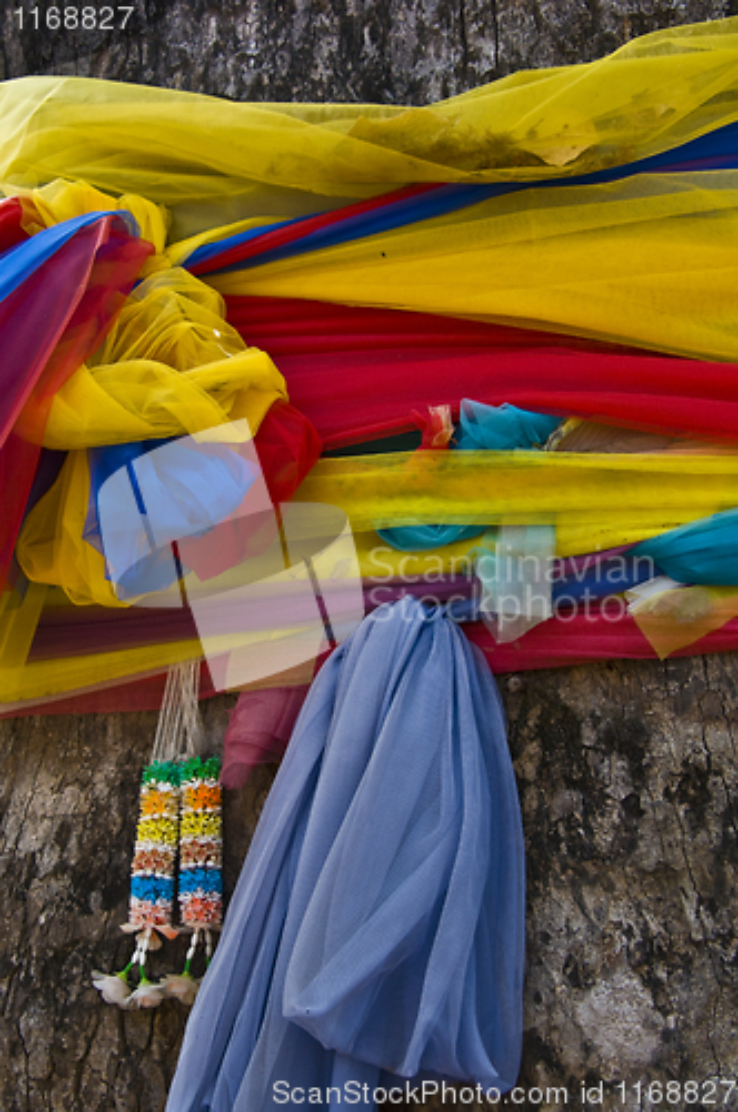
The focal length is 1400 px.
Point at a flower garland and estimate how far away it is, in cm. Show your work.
Position in the image: (167, 848)
Edge pixels: (154, 1004), (190, 666)
Span in pixels = sqrt((190 - 154)^2 + (1004 - 666)^2) = 340 px
True span ≈ 30.0 cm
Depth = focal length * true span / span in pixels = 1400 * 30.0 / 340 = 123.5 cm
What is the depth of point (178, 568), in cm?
126.1
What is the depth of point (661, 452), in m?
1.266
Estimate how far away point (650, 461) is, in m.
1.256
